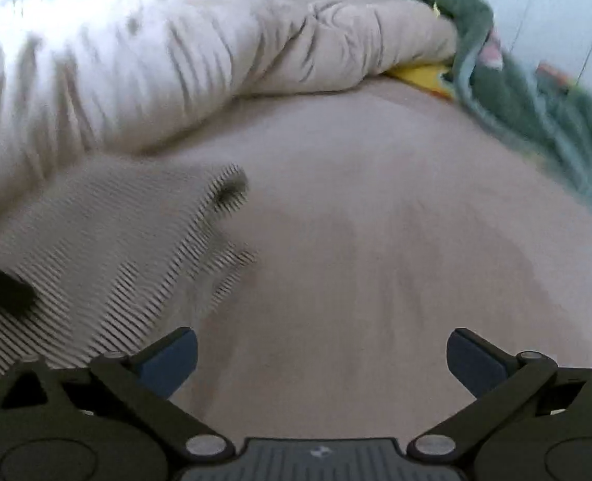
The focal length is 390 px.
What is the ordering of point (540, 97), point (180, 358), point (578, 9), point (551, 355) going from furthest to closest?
point (578, 9) > point (540, 97) > point (551, 355) > point (180, 358)

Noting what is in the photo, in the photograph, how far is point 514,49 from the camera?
5.604ft

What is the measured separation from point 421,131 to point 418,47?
282mm

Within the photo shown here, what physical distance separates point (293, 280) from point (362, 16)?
632mm

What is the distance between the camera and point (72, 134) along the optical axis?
10.60 inches

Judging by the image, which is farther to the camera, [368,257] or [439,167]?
[439,167]

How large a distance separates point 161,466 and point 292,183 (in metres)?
0.377

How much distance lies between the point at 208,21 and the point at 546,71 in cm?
90.3

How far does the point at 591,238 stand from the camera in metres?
0.488

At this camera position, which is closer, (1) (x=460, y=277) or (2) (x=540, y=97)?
(1) (x=460, y=277)

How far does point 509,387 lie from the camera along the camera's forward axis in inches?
2.69

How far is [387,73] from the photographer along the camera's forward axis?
83.9 centimetres

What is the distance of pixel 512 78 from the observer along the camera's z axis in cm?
71.0

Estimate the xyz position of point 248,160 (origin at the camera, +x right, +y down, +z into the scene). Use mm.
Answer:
(-56, -92, 434)

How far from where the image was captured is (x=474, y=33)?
771mm

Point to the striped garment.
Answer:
[108,262]

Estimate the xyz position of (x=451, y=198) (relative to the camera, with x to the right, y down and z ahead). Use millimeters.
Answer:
(200, -54, 465)

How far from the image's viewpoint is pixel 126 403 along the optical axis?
0.067 metres
